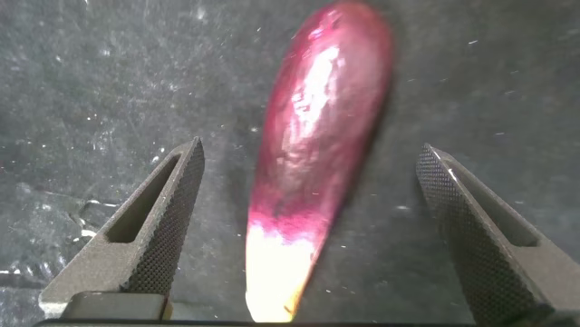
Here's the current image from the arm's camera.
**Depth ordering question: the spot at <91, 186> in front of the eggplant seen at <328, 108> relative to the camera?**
Nope.

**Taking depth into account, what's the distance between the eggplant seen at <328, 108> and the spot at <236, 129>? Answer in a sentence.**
The estimated distance from the spot at <236, 129> to the eggplant seen at <328, 108> is 5.7 cm.

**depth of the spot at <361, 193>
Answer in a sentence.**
The spot at <361, 193> appears at a camera distance of 15.4 cm.

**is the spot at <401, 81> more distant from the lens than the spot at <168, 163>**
Yep.

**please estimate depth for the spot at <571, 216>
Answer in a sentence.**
The depth of the spot at <571, 216> is 15.3 cm.

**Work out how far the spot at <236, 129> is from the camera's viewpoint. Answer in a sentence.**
The distance between the lens and the spot at <236, 129> is 14.9 cm.

